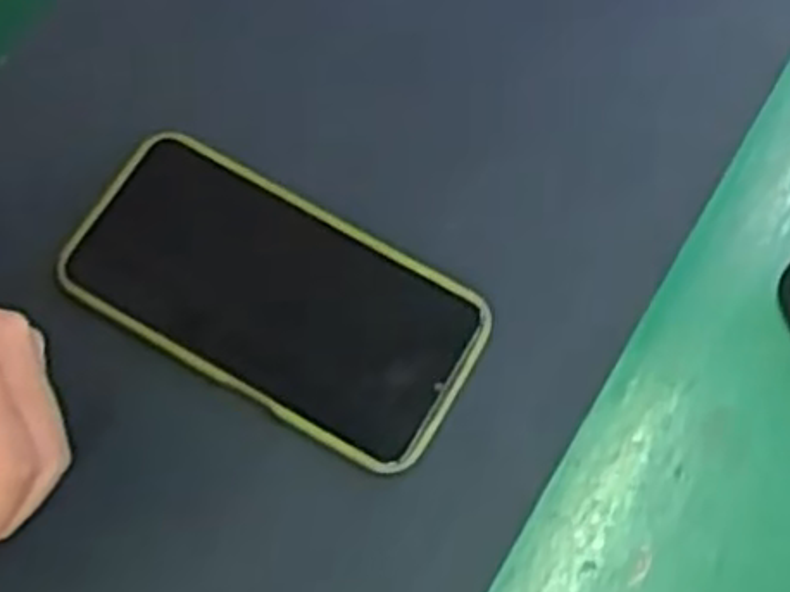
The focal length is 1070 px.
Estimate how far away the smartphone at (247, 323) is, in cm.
42.8
